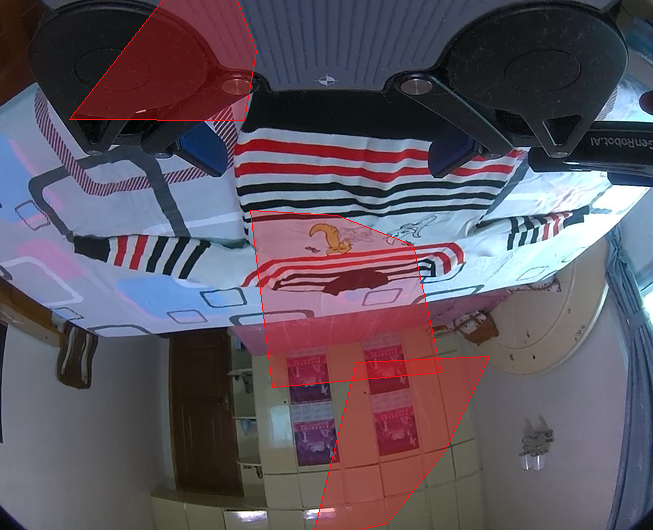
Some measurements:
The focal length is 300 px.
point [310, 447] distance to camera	2.32m
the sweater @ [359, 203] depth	0.45m
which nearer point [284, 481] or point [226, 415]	Point [284, 481]
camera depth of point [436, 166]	0.12m
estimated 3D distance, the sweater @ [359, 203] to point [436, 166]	0.33m
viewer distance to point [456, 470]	2.10m
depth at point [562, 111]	0.05m
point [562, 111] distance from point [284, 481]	3.03m
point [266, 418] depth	2.48m
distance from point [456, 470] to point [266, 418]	1.89m
